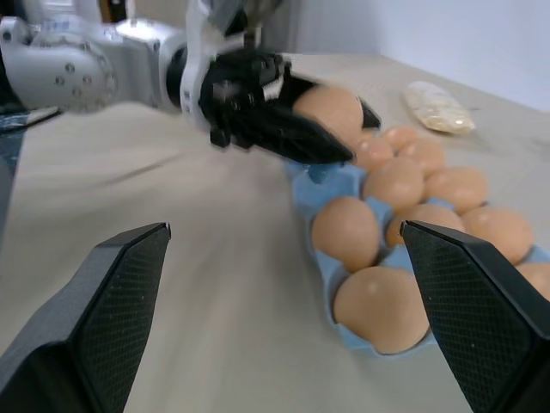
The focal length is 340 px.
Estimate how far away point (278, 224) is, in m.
0.26
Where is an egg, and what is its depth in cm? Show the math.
Pixel: (379, 305)
Endpoints: (347, 279), (424, 334)
Span in pixels = sqrt((424 - 347)^2 + (334 - 279)^2) = 95 px
Actual span ≈ 4.4 cm
Depth = focal length * actual span / span in pixels = 340 * 4.4 / 95 = 15.7 cm
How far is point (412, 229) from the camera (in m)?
0.10
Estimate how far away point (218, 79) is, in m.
0.21
